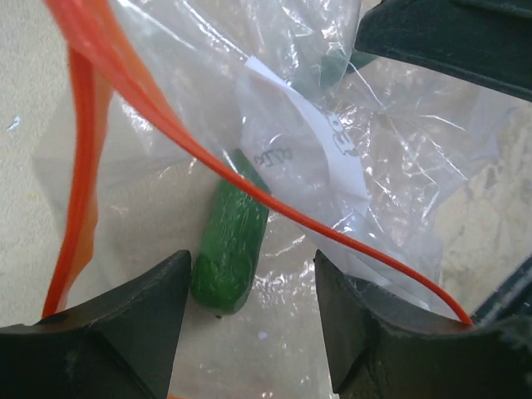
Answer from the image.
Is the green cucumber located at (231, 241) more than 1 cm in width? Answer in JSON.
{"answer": true}
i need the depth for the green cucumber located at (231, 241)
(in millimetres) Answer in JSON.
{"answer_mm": 148}
